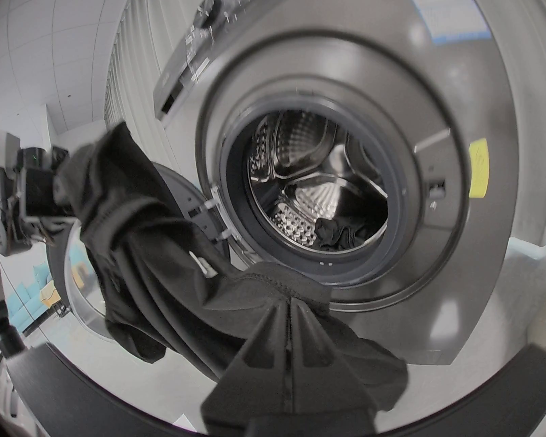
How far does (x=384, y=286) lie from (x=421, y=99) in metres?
0.264

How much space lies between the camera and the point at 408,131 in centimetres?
13.3

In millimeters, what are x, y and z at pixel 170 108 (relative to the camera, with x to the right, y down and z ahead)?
(-231, -238, 317)

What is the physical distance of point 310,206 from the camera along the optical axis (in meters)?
0.603

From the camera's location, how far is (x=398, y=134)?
14.0cm

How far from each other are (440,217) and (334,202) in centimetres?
39.3

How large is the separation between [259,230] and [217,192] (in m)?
0.127

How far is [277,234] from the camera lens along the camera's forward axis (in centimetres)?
42.1

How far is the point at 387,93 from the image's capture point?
125mm

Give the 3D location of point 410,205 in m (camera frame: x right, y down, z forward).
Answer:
(0.154, -0.012, 0.163)

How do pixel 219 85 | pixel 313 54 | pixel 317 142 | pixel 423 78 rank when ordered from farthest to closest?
pixel 317 142, pixel 219 85, pixel 313 54, pixel 423 78

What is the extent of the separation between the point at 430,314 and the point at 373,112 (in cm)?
30.6

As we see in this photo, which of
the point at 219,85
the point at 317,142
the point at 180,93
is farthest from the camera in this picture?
the point at 317,142

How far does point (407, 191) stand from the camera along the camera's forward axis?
0.518 feet

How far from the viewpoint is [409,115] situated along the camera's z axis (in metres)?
0.124

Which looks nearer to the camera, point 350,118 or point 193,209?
point 350,118

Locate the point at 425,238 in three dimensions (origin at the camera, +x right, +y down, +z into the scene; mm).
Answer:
(185, 27, 170)

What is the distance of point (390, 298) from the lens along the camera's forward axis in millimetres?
239

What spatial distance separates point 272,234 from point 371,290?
24.4 centimetres

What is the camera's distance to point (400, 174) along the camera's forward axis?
15.4 cm

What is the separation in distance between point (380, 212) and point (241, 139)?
42.3 cm

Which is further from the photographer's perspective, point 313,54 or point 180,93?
point 180,93

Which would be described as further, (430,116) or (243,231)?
(243,231)
